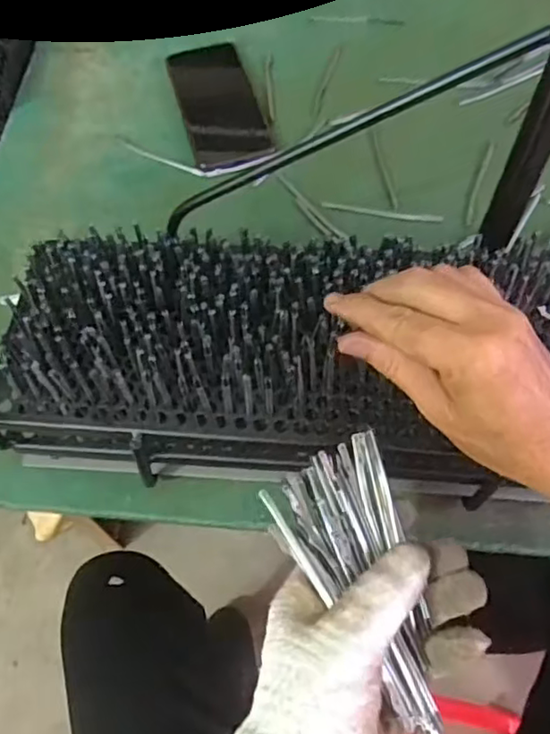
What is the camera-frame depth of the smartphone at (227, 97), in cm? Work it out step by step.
Edges: (203, 47), (238, 160)
Physical size across the view ≈ 11.5 cm
Size in the image = √((238 - 203)² + (160 - 47)²) = 118 px
Focal length ≈ 630 px
Distance = focal length · physical size / size in the image = 630 · 11.5 / 118 = 61.4 cm
